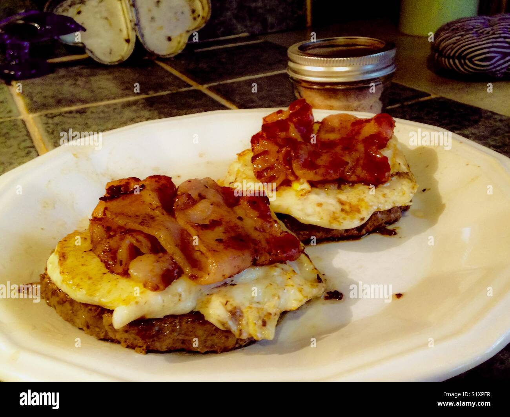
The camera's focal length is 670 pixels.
the browned meat patty @ (142, 329) camera range - 0.262 m
the metal jar lid camera range - 0.410 m
the open-faced sandwich @ (179, 269) camera range - 0.271 m
point (86, 295) camera range - 0.265 m
point (40, 216) camera range - 0.326 m
point (266, 347) camera range - 0.272 m
